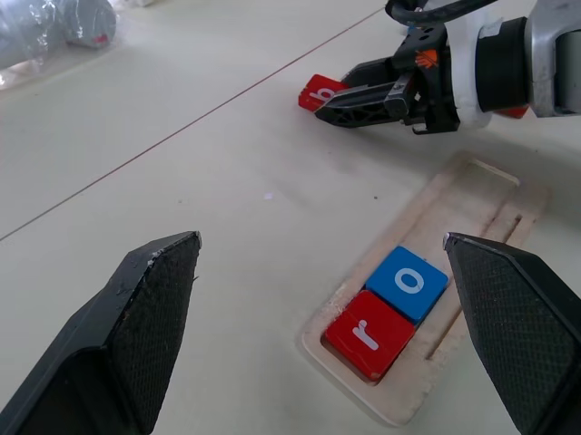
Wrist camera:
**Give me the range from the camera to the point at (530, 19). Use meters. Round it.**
0.17 m

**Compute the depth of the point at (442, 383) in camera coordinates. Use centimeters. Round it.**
16 cm

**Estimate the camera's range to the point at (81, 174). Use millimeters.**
249 mm

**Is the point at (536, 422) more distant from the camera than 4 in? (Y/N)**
N

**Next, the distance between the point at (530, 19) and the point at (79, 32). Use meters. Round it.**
0.35 m

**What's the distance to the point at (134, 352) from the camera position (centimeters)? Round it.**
6 cm

